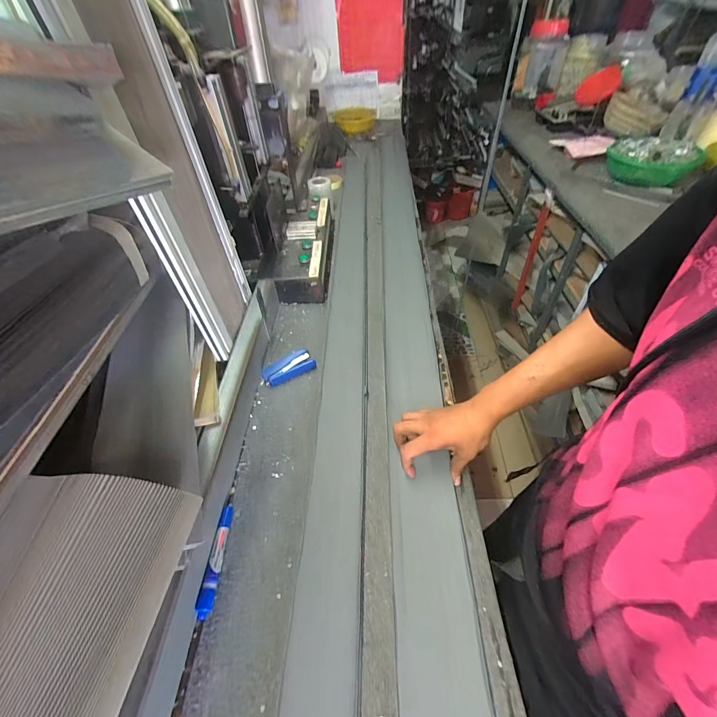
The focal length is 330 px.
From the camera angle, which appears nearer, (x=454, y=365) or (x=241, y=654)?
(x=241, y=654)

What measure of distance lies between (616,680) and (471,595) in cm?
20.5

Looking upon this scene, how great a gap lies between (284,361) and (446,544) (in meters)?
0.452

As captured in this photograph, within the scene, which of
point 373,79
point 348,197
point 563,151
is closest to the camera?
point 563,151

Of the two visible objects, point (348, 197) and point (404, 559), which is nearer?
point (404, 559)

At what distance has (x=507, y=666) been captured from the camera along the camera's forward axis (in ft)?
1.314

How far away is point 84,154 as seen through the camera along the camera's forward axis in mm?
267

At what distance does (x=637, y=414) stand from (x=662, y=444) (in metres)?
0.028

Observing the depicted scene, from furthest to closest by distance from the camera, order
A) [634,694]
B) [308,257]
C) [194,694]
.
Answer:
[308,257]
[194,694]
[634,694]

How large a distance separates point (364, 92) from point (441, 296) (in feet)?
3.944

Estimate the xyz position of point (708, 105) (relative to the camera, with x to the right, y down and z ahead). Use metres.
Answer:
(1.035, -0.749, 0.990)

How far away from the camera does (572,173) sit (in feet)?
3.488

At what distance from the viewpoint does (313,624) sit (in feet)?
1.413

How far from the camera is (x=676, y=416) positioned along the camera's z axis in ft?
0.679

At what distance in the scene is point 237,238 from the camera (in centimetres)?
84.0

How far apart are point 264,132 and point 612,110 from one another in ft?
3.677

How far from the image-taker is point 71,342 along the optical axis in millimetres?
342

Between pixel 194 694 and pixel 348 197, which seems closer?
pixel 194 694

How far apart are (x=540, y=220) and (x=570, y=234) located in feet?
0.388

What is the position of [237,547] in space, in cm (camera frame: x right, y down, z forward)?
(-17.9, 28.0, 49.7)

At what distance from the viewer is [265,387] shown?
0.686 meters

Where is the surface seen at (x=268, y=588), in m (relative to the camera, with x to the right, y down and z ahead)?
(-0.124, 0.318, 0.463)

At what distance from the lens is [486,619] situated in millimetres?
429
